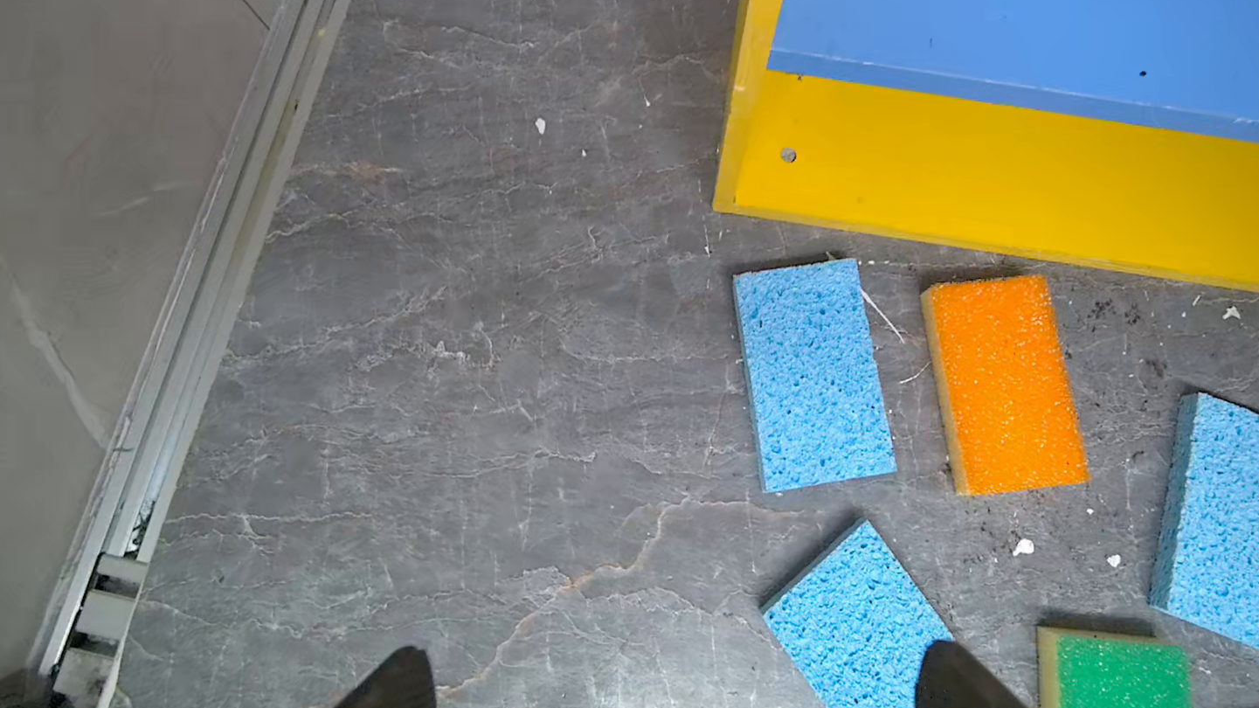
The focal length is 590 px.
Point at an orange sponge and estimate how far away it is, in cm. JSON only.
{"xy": [995, 347], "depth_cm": 33.8}
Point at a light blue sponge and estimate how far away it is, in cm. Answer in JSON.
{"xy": [809, 354], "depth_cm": 34.1}
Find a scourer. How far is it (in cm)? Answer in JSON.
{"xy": [1111, 682], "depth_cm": 30.3}
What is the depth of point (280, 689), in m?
0.314
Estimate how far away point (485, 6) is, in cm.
40.0
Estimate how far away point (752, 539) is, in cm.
33.4
